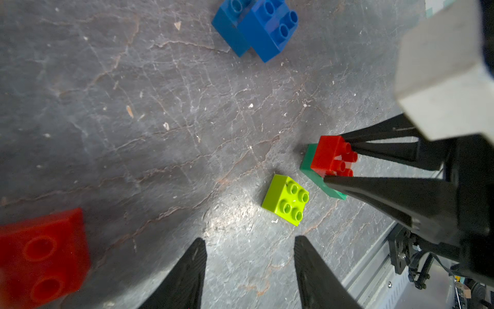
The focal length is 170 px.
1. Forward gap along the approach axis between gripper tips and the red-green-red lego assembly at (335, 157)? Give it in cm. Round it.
It's 7 centimetres.
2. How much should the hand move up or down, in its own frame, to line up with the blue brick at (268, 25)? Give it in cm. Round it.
The up/down offset of the blue brick at (268, 25) from the tool axis, in the gripper's frame, is 11 centimetres up.
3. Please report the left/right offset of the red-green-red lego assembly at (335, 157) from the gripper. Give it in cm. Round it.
8 centimetres to the right.
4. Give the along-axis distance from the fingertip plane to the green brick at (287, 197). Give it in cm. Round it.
About 5 centimetres.
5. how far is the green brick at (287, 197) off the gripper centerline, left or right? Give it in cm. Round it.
Roughly 3 centimetres to the right for the green brick at (287, 197).
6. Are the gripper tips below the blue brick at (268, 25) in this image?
Yes.
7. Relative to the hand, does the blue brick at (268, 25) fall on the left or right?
Right for the blue brick at (268, 25).
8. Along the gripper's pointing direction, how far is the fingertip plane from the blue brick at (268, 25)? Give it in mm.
77 millimetres.
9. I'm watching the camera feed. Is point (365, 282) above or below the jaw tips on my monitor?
In the image, point (365, 282) is below the jaw tips.
